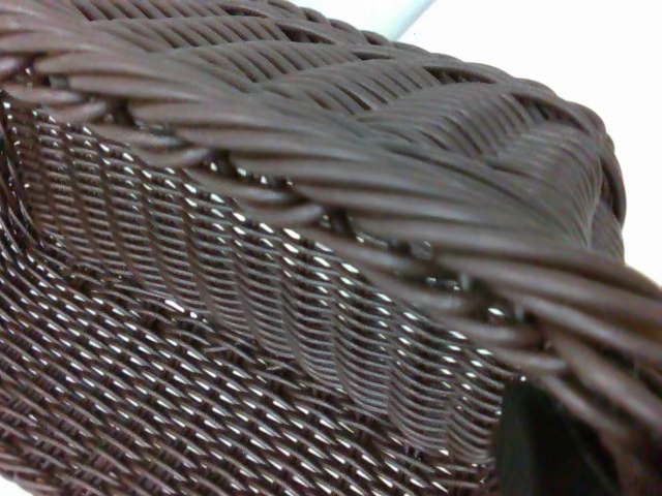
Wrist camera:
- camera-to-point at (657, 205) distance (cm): 37.0
